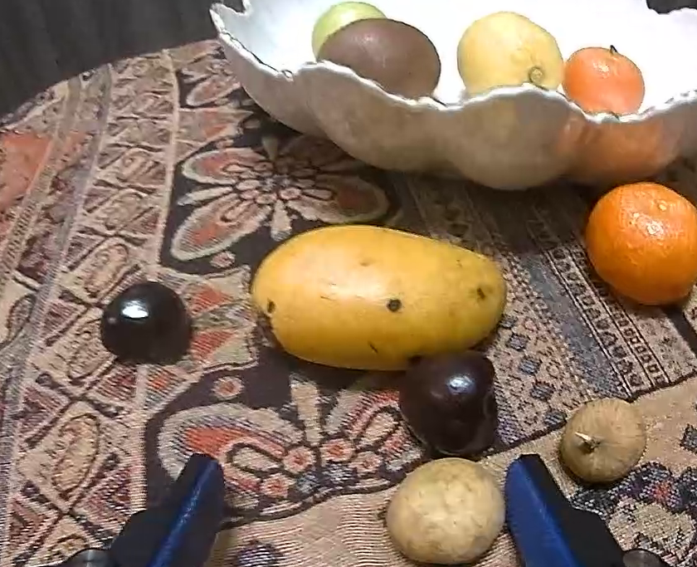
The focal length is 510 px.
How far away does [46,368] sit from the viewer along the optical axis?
15.6 cm

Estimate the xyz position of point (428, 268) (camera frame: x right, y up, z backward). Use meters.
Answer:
(0.021, 0.004, -0.135)

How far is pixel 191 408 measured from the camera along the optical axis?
14.4cm

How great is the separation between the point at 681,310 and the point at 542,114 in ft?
0.293

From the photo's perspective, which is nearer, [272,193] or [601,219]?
[601,219]

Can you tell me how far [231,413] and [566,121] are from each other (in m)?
0.133

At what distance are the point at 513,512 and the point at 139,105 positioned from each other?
32.0 cm

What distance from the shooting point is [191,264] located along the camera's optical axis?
19.0cm

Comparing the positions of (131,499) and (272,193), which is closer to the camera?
(131,499)

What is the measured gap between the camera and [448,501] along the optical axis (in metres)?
0.099

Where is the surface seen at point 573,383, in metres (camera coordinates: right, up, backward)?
(0.068, -0.029, -0.141)

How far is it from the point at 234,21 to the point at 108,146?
0.103 m

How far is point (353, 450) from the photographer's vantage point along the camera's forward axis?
132 millimetres

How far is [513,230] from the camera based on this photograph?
0.194 meters

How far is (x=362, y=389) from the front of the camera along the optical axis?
0.146 metres

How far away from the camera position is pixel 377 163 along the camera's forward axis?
0.632 feet

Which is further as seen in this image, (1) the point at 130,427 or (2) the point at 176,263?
(2) the point at 176,263
